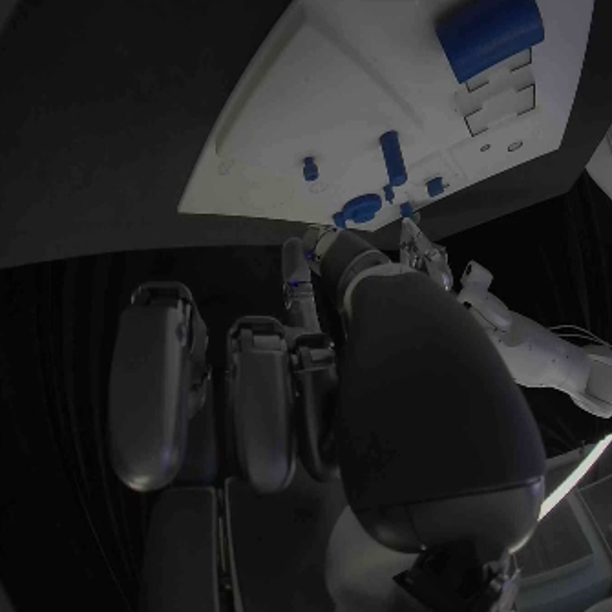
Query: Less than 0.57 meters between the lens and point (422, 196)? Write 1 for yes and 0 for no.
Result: 1
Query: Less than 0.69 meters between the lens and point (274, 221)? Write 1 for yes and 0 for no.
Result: 1
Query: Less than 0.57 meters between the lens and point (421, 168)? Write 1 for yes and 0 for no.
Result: 1
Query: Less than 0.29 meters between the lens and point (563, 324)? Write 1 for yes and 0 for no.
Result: 0
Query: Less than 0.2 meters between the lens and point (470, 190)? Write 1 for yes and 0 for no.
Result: 0
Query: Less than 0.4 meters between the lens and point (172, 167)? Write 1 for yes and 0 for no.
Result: 1
